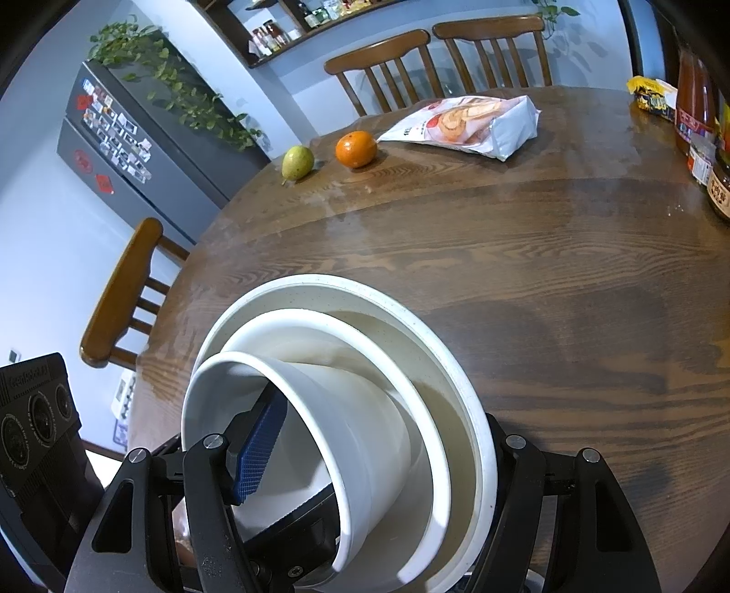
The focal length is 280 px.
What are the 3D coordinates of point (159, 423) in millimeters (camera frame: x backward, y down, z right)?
(-297, 155, -284)

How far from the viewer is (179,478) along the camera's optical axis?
0.198 ft

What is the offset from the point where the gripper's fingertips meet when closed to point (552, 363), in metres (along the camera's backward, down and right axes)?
(-0.018, -0.004, 0.119)

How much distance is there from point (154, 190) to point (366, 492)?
59.79 inches

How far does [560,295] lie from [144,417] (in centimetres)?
54.3

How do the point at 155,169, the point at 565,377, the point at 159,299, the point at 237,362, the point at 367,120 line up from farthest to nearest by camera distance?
the point at 155,169 > the point at 159,299 > the point at 367,120 > the point at 565,377 > the point at 237,362

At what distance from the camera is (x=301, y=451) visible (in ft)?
0.380

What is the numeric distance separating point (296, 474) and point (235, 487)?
0.057 metres

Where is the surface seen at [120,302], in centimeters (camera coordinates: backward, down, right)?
(-46.3, -2.3, -54.9)

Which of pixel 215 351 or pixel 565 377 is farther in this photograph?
pixel 565 377

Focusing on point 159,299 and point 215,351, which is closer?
point 215,351

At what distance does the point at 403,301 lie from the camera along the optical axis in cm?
22.3

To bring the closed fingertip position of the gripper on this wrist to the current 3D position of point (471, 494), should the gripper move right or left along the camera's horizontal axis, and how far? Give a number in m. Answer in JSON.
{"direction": "right", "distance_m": 0.030}

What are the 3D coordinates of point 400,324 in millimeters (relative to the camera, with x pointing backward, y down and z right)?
(-79, 3, 11)

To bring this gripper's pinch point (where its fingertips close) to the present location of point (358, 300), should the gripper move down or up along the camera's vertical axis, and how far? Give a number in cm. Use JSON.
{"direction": "up", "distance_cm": 4.0}

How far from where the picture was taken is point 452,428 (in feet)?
0.246

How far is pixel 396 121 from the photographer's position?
0.416m

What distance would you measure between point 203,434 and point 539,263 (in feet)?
0.776

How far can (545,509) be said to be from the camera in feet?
0.345

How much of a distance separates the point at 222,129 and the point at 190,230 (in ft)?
1.834

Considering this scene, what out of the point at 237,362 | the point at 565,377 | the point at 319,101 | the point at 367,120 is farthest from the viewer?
the point at 319,101

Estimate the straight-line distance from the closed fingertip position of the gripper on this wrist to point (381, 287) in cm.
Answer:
12.7

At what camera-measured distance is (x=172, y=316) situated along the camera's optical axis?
0.426m

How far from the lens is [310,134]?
123.6 cm

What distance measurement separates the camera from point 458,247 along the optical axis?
0.225 m

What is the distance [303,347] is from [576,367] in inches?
6.36

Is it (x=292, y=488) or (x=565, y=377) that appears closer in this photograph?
(x=292, y=488)
